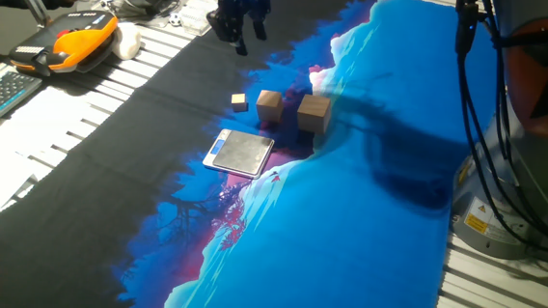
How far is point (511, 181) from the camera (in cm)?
65.3
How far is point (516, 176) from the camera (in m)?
0.649
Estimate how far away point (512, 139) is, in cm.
66.1
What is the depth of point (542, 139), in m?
0.507
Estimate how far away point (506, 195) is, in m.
0.669
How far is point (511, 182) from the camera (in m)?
0.653
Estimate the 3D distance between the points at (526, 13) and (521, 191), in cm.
29.1
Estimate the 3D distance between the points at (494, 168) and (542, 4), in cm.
28.8
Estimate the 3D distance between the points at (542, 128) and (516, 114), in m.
0.032
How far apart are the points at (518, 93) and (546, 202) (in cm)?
23.4
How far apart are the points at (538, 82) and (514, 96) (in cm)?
3.4
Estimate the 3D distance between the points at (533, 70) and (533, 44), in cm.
2.8
